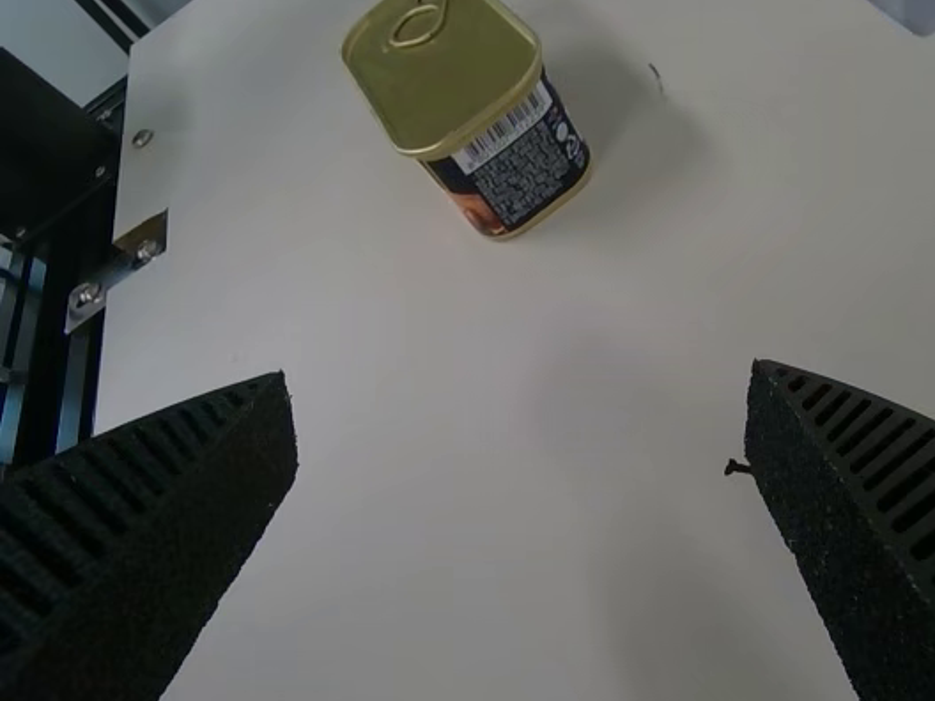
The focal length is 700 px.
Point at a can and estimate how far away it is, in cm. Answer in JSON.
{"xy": [443, 61], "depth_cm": 23.6}
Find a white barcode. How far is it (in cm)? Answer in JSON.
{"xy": [533, 107], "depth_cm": 21.8}
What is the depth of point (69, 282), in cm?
39.2
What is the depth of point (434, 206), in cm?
27.9
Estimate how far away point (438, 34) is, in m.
0.247
